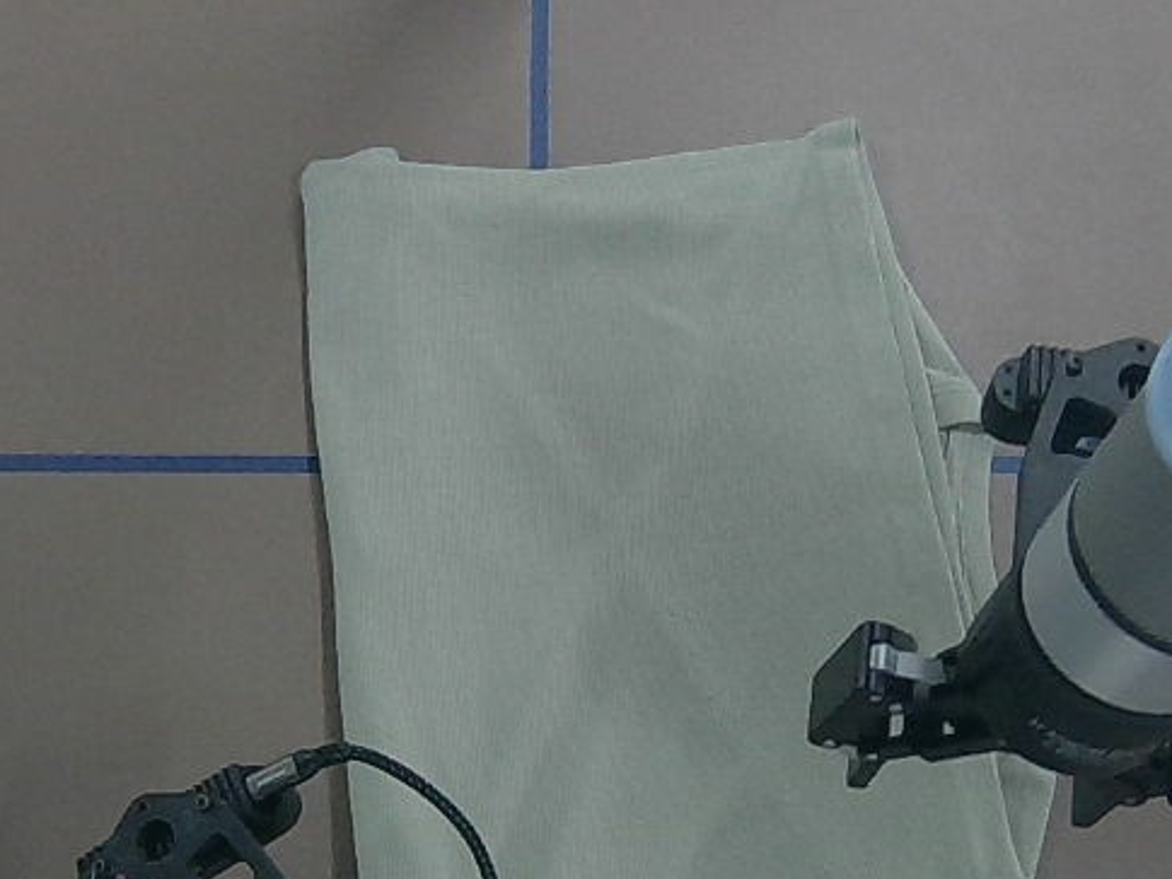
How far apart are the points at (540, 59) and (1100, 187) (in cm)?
33.3
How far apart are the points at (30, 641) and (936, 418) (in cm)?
48.6
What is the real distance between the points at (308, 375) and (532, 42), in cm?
25.8
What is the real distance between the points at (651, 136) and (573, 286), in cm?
11.6
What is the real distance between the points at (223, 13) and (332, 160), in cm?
13.9
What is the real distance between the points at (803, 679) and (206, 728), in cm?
30.2
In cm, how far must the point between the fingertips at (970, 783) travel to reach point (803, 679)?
18.1
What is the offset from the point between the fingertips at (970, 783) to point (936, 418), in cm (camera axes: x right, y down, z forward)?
3.2, -17.9, 21.7
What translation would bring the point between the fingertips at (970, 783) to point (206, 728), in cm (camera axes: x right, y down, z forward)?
-34.5, -1.7, 16.7
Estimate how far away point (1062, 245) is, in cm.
94.7
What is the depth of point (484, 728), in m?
0.829
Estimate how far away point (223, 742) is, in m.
0.845
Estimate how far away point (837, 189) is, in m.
0.944
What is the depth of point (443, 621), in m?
0.851
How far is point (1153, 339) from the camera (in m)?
0.933
